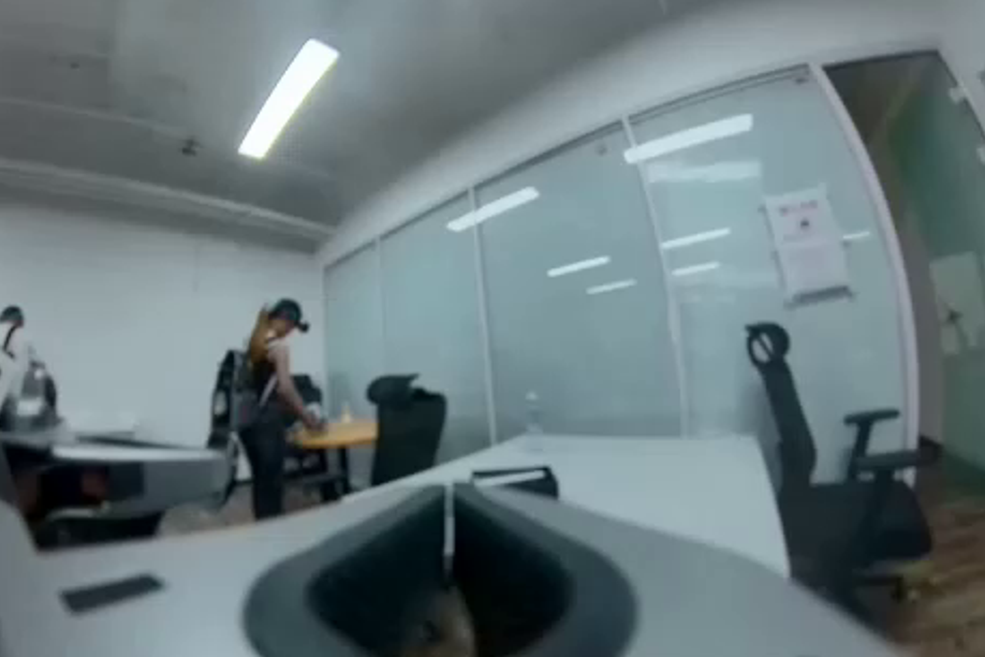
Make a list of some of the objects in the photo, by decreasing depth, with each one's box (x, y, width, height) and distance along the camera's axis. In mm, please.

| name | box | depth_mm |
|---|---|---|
| wooden desk | [290, 421, 88, 79] | 1808 |
| black office chair | [367, 376, 79, 109] | 1412 |
| white desk | [391, 434, 399, 141] | 568 |

